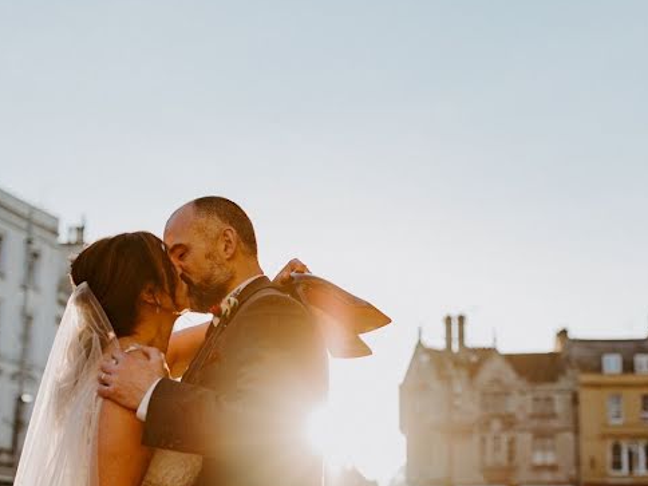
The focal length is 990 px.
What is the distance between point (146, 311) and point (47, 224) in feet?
129

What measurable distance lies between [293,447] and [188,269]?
1.92 feet

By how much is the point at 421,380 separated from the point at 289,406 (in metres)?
61.1

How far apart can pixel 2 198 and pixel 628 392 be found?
125 feet

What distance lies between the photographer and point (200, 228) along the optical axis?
8.72 feet

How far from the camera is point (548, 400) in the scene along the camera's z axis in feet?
195

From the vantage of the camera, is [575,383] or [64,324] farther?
[575,383]

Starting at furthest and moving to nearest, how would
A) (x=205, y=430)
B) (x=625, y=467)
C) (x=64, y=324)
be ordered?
(x=625, y=467) > (x=64, y=324) > (x=205, y=430)

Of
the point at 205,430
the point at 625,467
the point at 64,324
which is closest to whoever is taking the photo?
the point at 205,430

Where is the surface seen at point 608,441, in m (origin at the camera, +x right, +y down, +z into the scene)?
(16.99, 11.83, 57.59)

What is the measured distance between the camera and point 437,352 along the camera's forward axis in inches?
2474

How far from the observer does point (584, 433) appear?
57939 millimetres

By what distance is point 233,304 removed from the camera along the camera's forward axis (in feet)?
8.17

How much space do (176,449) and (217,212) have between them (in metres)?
0.71

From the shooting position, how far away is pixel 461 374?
61.6m

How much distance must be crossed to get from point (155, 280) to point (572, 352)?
6107 cm

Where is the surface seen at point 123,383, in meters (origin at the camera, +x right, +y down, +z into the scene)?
(-0.46, 0.33, 2.31)

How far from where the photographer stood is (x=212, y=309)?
271 cm

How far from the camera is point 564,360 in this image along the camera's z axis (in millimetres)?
61021

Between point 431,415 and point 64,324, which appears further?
point 431,415

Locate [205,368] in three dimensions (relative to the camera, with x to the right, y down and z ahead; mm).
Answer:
(-298, 318, 2493)

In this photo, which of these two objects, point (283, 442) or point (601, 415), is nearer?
point (283, 442)

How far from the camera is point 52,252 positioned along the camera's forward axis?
4069cm
